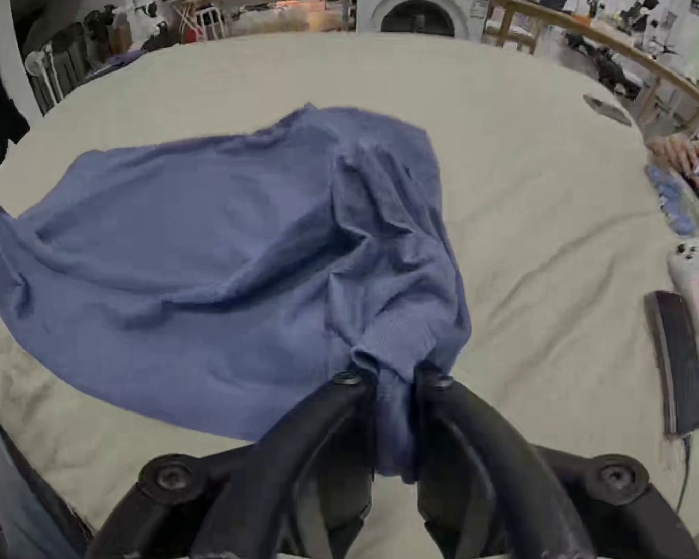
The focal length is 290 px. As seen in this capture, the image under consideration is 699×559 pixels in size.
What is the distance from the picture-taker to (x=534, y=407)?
17.5cm

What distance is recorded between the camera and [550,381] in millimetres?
182

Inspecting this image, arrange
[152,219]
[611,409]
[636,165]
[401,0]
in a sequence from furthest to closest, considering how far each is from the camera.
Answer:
[401,0] → [636,165] → [152,219] → [611,409]

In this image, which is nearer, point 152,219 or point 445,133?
point 152,219

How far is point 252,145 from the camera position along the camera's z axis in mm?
293

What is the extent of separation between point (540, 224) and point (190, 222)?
1.158 ft

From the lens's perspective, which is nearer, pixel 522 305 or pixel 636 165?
pixel 522 305

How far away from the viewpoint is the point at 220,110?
0.406 meters

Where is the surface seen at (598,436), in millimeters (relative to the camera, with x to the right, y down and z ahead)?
(187, 137, 152)

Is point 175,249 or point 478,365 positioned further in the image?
point 175,249

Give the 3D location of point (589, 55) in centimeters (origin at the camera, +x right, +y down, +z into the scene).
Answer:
(440.5, -410.0, 293.5)

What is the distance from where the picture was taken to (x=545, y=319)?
0.208 m

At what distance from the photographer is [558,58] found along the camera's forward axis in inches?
112.24

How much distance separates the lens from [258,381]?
0.536 ft

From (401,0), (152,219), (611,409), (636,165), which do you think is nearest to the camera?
(611,409)

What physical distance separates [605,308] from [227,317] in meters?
0.326

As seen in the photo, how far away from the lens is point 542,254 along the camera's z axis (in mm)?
239

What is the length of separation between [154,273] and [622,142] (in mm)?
780

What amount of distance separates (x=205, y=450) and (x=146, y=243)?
0.186 m

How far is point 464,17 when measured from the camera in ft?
2.740

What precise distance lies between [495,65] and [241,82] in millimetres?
601

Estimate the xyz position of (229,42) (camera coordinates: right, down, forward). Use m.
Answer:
(-0.440, -0.753, 0.693)

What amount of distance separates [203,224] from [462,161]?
29.5 centimetres
